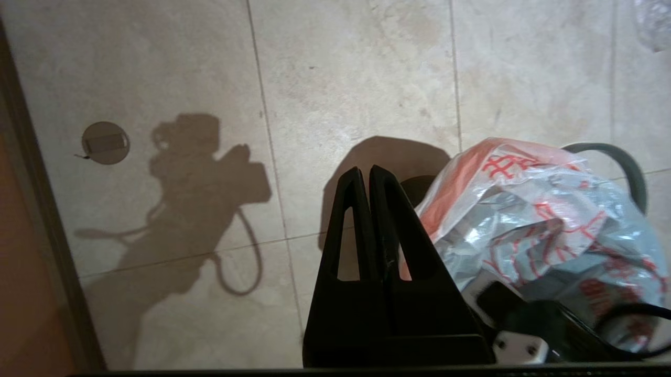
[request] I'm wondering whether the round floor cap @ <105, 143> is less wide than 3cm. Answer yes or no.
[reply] no
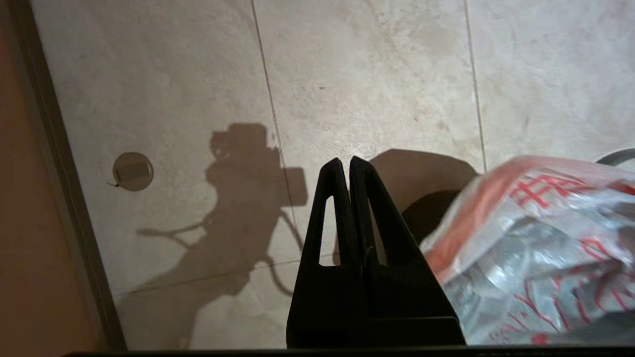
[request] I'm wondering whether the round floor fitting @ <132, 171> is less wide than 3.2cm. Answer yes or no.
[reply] no
